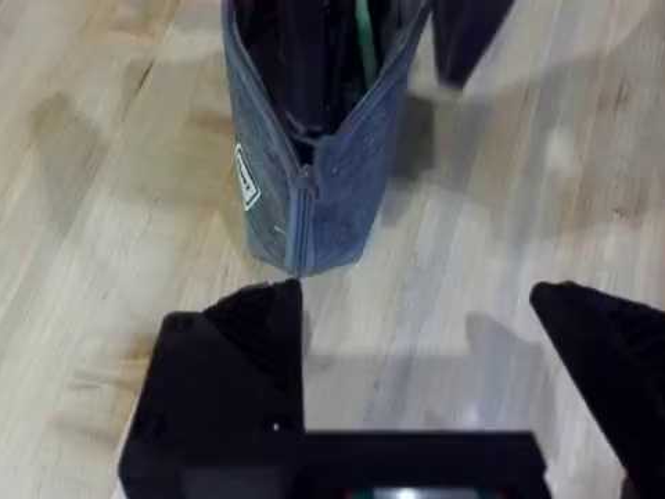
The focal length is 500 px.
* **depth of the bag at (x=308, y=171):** 25.4 cm.
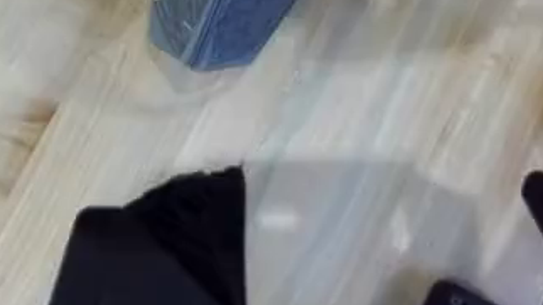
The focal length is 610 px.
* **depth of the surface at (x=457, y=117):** 43.4 cm.
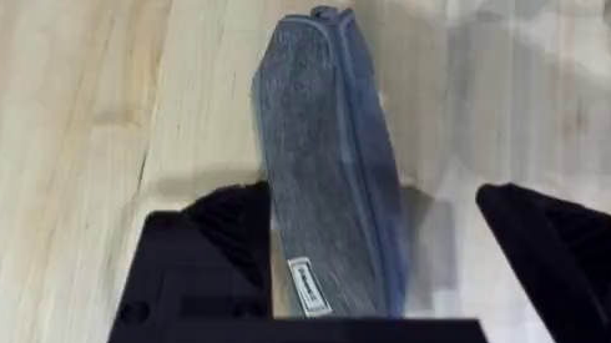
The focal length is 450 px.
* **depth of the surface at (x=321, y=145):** 27.5 cm.
